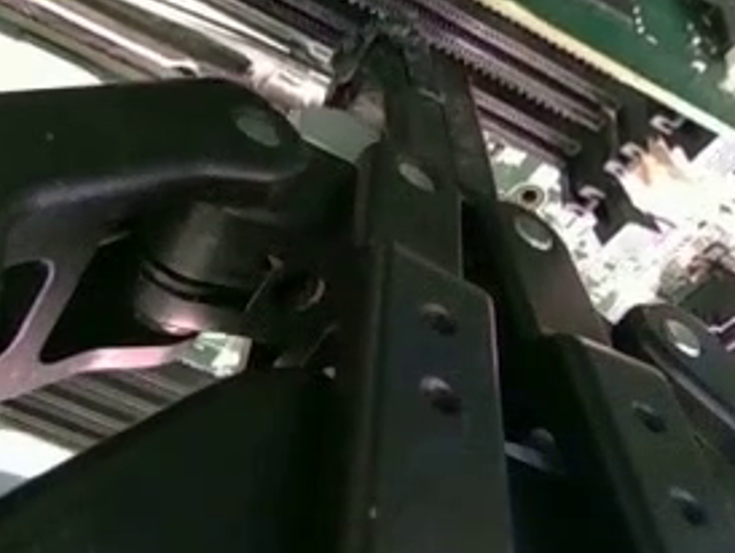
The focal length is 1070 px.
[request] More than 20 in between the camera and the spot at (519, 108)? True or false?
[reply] False.
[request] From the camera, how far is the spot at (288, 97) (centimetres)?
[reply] 16.8 cm.
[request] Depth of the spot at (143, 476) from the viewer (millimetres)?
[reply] 76 mm.
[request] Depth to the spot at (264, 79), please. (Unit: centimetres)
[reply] 16.6 cm.
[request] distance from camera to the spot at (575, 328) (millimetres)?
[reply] 113 mm.
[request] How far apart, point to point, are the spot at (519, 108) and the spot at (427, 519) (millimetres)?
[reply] 102 mm.
